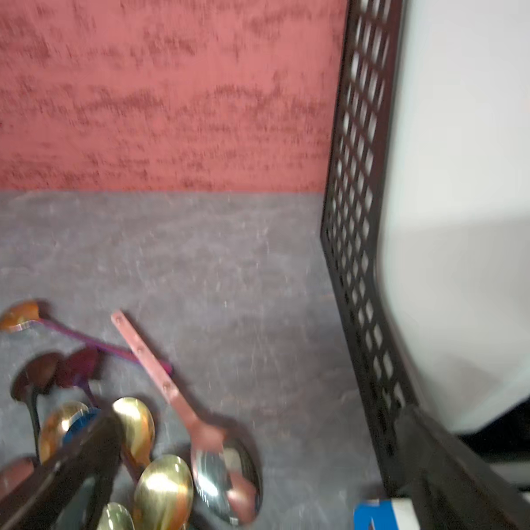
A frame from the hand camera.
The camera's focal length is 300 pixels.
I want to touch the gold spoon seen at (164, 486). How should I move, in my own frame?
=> The move is 2.5 inches left, 5.2 inches down and 2.1 inches forward.
